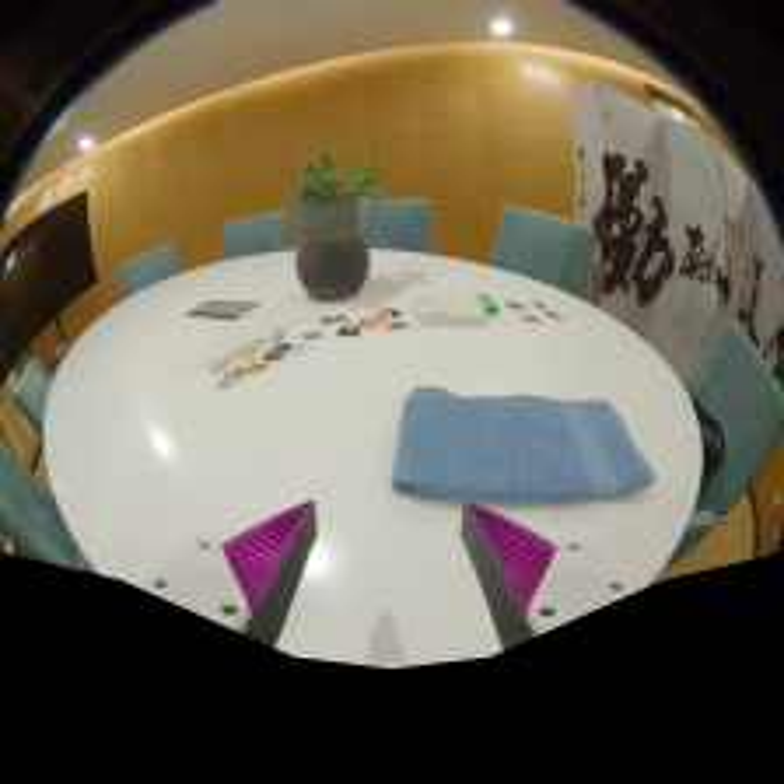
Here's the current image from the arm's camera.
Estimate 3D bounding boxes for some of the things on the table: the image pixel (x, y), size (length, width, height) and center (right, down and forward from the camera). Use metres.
blue towel: [449, 446], [0.341, 0.169, 0.028], [0.180, 0.066, 0.358] m

